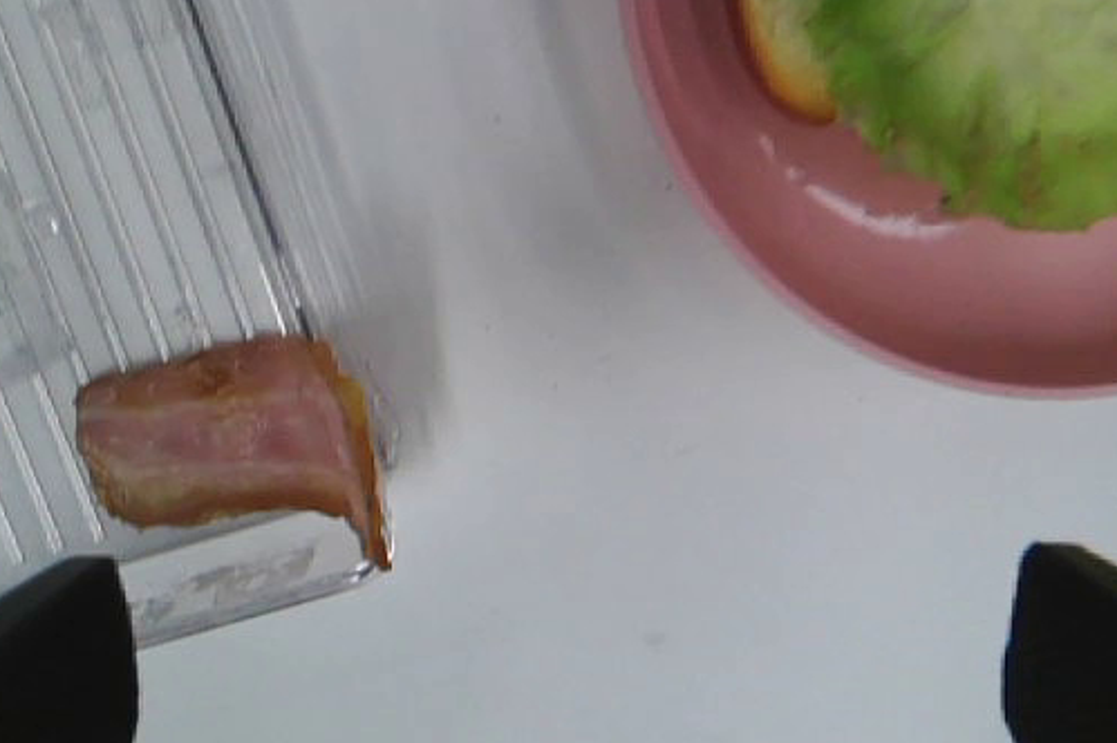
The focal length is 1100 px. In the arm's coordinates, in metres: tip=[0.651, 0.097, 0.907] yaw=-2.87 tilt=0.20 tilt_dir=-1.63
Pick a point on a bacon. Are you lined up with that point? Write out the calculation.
Bacon: at (229, 437)
Where the gripper would land: (516, 343)
Error right in the image: about -0.073 m
Error up in the image: about -0.023 m
Image right, in the arm's axes = (cos(yaw), sin(yaw)) = (cos(-2.87), sin(-2.87)) = (-0.963, -0.268)
Image up, in the arm's axes = (-sin(yaw), cos(yaw)) = (0.268, -0.963)
Move = error right * image right + error up * image up = -0.073 * (-0.963, -0.268) + (-0.023) * (0.268, -0.963) = (0.064, 0.042) m
Target = tip + move = (0.651, 0.097) + (0.064, 0.042) = (0.715, 0.139) m
Length of the move = sqrt(0.064^2 + 0.042^2) = 0.077 m
Lined up (within 0.02 m)? 0.077 >= 0.02, so no
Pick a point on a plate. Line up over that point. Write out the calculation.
Plate: at (979, 330)
Where the gripper would land: (516, 343)
Error right in the image: about 0.116 m
Error up in the image: about 0.008 m
Image right, in the arm's axes = (cos(yaw), sin(yaw)) = (cos(-2.87), sin(-2.87)) = (-0.963, -0.268)
Image up, in the arm's axes = (-sin(yaw), cos(yaw)) = (0.268, -0.963)
Move = error right * image right + error up * image up = 0.116 * (-0.963, -0.268) + 0.008 * (0.268, -0.963) = (-0.110, -0.039) m
Target = tip + move = (0.651, 0.097) + (-0.110, -0.039) = (0.541, 0.058) m
Length of the move = sqrt((-0.110)^2 + (-0.039)^2) = 0.117 m
Lined up before moving (within 0.02 m)? 0.117 >= 0.02, so no
